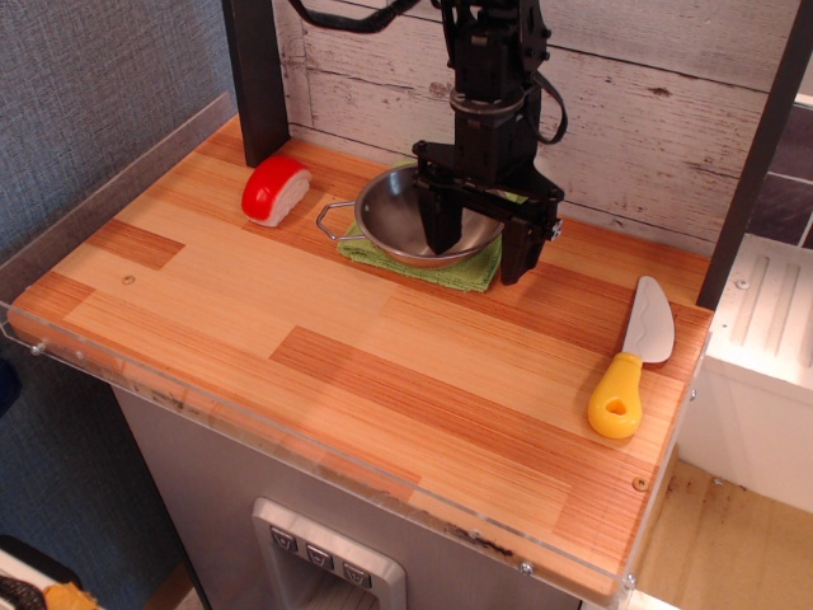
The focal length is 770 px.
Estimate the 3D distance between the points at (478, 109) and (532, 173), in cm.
5.7
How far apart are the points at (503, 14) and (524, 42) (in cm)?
4.0
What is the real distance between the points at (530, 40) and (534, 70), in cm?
2.3
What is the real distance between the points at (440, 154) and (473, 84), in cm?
6.2
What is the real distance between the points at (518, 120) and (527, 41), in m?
0.05
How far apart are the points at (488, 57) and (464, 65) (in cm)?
1.4
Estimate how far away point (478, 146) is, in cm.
42.5
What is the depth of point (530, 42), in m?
0.39
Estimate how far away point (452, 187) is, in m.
0.46
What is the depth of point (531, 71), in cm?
40.6
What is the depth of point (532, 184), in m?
0.43
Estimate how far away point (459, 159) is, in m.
0.44
